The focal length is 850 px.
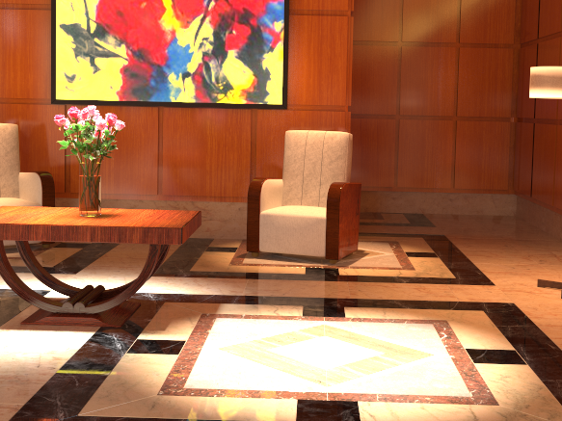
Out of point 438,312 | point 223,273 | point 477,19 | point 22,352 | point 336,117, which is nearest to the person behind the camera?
point 22,352

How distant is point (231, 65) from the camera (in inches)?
281

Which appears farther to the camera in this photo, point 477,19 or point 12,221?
point 477,19

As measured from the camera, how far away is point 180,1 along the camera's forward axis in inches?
279

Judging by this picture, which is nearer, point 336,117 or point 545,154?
point 336,117

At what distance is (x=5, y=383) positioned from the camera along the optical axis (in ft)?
11.5

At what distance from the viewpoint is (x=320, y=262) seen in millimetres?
6373

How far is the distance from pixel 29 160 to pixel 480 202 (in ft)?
16.0

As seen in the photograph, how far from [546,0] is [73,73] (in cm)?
451

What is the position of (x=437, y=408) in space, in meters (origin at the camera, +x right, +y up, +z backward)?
(0.60, -0.76, -3.31)

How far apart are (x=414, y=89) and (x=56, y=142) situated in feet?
13.1

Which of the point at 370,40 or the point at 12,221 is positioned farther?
the point at 370,40

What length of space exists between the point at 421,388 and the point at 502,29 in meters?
6.53

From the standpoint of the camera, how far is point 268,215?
643cm

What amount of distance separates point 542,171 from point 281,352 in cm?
499

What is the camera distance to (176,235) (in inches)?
168

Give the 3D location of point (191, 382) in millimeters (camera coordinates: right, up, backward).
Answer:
(-370, -710, -3569)

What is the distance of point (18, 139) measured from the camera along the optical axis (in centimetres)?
734

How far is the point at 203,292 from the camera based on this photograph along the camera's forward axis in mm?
5283

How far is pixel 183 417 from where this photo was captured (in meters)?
3.18

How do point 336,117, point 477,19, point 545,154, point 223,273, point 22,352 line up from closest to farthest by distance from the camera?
point 22,352 → point 223,273 → point 336,117 → point 545,154 → point 477,19

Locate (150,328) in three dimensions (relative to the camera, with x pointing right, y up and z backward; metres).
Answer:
(-0.67, -0.60, -4.43)

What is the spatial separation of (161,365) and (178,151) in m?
3.72
